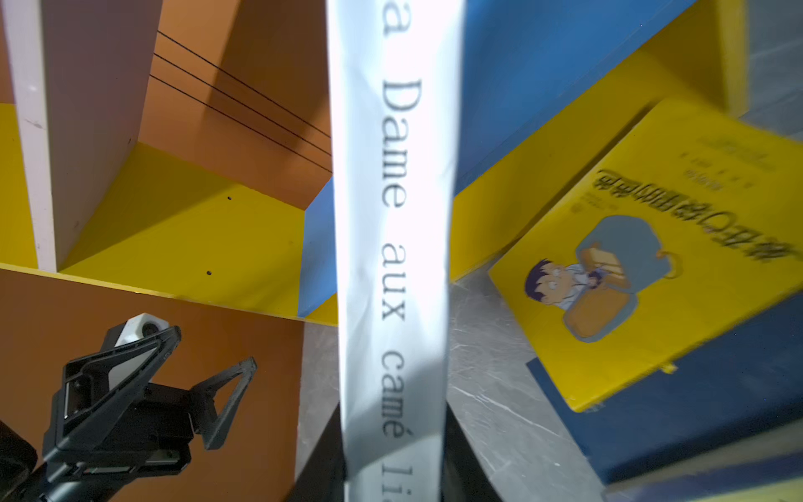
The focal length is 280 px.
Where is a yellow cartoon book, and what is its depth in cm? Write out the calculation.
Location: (665, 249)
Edge pixels: (611, 151), (720, 334)
Span in pixels = √((720 − 611)² + (334 − 151)²) = 213 px
Actual span ≈ 15.2 cm
Distance from the camera = focal length × actual span / span in pixels = 280 × 15.2 / 213 = 20.0 cm
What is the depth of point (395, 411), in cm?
6.3
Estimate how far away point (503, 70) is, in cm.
24.2
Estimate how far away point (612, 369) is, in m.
0.207
